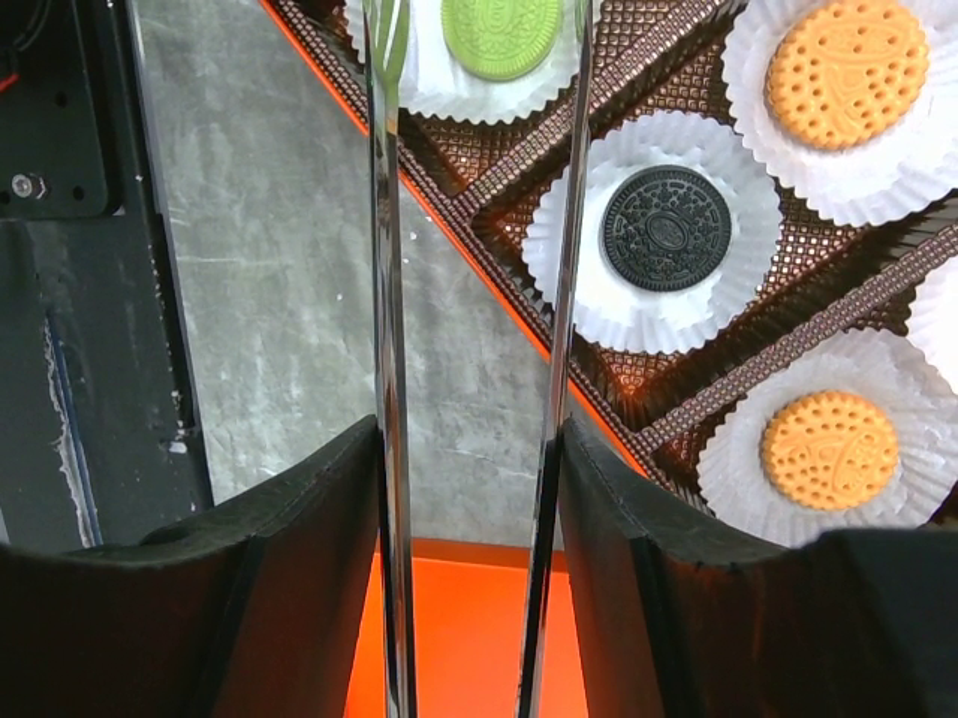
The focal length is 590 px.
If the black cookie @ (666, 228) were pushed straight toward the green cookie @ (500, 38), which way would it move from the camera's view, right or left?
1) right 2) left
2) left

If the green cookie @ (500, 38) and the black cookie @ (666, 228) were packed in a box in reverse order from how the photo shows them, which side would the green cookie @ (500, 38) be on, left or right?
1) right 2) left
1) right

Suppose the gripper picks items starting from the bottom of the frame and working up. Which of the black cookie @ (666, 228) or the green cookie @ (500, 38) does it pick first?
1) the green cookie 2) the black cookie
2) the black cookie

